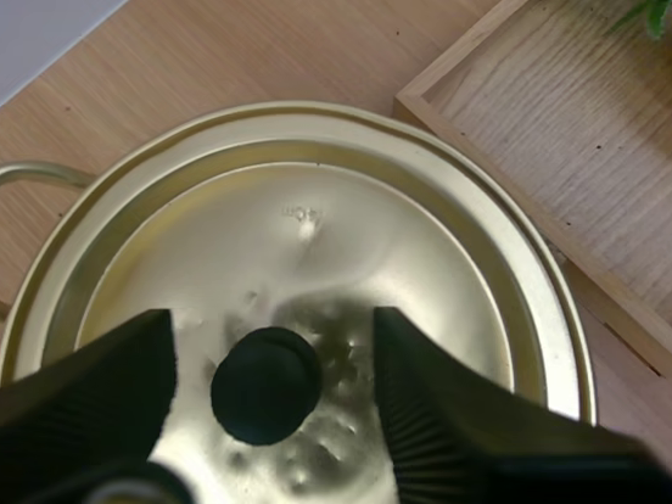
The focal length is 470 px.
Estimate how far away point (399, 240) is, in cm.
14.4
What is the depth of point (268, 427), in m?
0.109
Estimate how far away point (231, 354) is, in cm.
11.2
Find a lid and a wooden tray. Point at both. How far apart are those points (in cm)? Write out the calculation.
Lid: pixel (297, 217), depth ≈ 14.8 cm
Wooden tray: pixel (581, 115), depth ≈ 21.1 cm
Gap across the image ≈ 13.2 cm
Depth gap = 21.1 - 14.8 = 6.3 cm
Total distance = √(gap across the image² + depth gap²) = √(13.2² + 6.3²) = 14.6 cm
